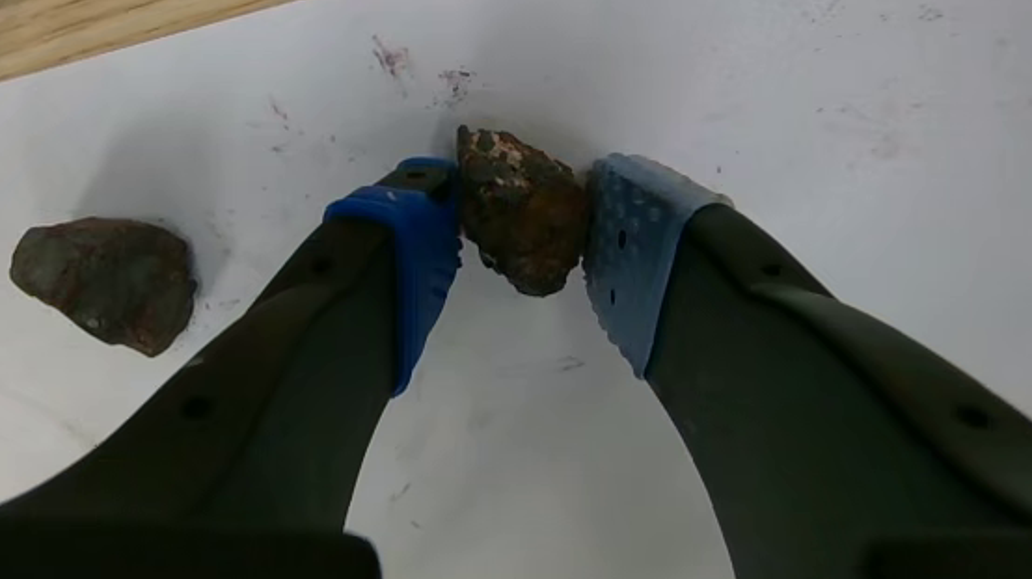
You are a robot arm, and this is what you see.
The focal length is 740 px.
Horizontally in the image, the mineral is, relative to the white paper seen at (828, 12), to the left.
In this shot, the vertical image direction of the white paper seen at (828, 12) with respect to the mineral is up.
